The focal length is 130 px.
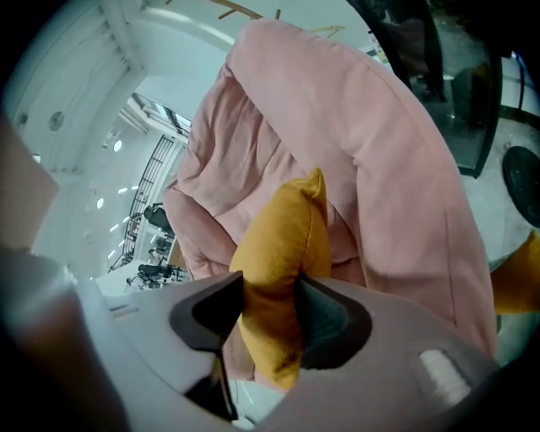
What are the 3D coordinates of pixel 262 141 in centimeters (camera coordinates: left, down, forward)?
(1.4, -14.6, 24.4)

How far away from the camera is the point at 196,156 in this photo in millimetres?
275

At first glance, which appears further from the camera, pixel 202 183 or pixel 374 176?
pixel 202 183

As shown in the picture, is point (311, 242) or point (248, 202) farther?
point (248, 202)

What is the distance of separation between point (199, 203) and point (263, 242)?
0.39 m

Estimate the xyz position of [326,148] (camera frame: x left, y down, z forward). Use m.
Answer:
(-0.072, -0.080, 0.142)

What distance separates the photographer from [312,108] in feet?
0.39

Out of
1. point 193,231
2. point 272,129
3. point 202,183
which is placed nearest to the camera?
point 272,129

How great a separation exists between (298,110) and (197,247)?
1.478 feet

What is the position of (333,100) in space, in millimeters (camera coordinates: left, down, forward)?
(-64, -111, 95)

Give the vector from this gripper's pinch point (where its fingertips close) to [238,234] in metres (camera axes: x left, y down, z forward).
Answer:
(0.095, 0.024, 0.294)

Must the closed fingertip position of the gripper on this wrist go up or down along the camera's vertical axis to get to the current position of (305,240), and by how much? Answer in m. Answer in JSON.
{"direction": "up", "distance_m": 0.030}

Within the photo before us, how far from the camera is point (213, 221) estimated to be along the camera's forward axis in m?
0.42

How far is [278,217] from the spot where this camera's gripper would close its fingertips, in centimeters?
5.0

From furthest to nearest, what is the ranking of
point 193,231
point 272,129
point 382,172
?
point 193,231 > point 272,129 > point 382,172

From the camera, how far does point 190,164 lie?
29.9 centimetres

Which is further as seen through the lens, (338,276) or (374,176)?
(338,276)

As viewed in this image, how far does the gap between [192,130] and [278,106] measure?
225 mm

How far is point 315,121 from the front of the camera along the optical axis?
0.421 ft

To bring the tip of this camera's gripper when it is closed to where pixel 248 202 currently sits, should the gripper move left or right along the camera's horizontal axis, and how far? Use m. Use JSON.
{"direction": "left", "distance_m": 0.053}

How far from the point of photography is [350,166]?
0.427 ft

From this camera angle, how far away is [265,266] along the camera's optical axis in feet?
0.31

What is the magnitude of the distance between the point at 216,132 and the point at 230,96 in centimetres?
8.3

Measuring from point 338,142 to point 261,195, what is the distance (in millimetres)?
231

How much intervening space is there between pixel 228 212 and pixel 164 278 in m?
3.62

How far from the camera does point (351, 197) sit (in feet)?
0.55

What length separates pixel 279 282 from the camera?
0.09 metres
